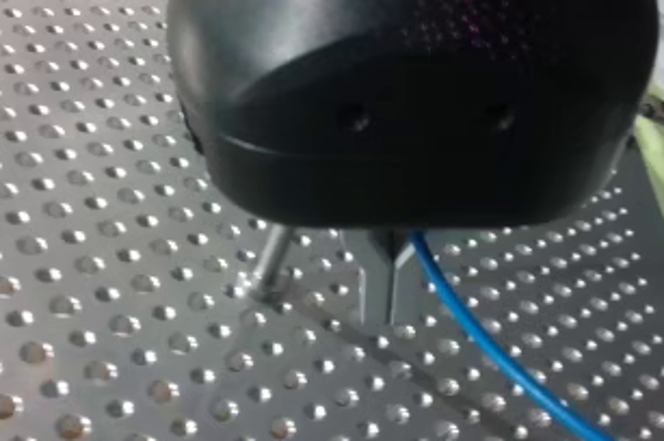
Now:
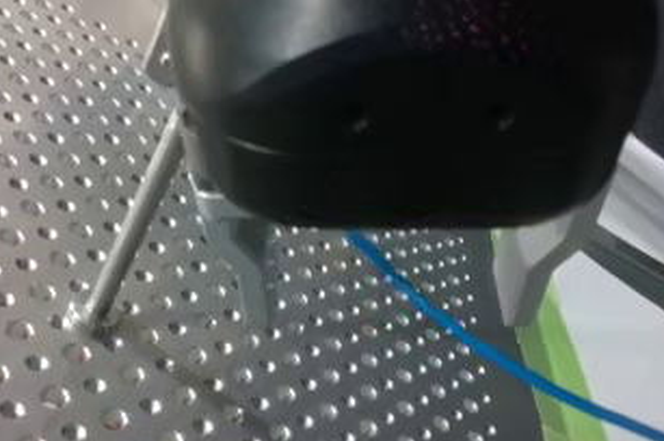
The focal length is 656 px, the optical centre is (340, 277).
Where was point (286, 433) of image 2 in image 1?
[453, 386]
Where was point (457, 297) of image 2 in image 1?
[615, 233]
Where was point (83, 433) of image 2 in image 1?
[267, 394]
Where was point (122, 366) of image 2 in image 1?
[292, 329]
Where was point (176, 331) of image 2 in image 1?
[337, 292]
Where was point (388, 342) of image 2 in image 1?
[546, 287]
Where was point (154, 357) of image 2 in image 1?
[320, 318]
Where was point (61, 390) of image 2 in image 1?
[241, 354]
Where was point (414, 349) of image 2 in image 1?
[574, 292]
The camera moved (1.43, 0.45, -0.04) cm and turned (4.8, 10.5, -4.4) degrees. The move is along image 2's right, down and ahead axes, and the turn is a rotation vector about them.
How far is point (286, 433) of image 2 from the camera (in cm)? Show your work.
Match in image 1: (453, 386)
Lens distortion: small
With the camera's turn undone = (453, 386) rotated by (-4.8, -10.5, 4.4) degrees = (322, 445)
Disparity in x = 322 - 286 = 36 px
Pixels from centre = 322 - 340 = -18 px
Depth = (focal length × move right - pixels from centre × move ahead) / disparity = (656 × 1.43 - (-18) × (-0.04)) / 36 = (938.08 - 0.72) / 36 = 937.36 / 36 = 26.0 cm
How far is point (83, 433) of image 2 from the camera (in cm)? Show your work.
Match in image 1: (267, 394)
Lens distortion: small
With the camera's turn undone = (267, 394) rotated by (-4.8, -10.5, 4.4) degrees = (127, 447)
Disparity in x = 127 - 83 = 44 px
Pixels from centre = 127 - 340 = -213 px
Depth = (focal length × move right - pixels from centre × move ahead) / disparity = (656 × 1.43 - (-213) × (-0.04)) / 44 = (938.08 - 8.52) / 44 = 929.56 / 44 = 21.1 cm
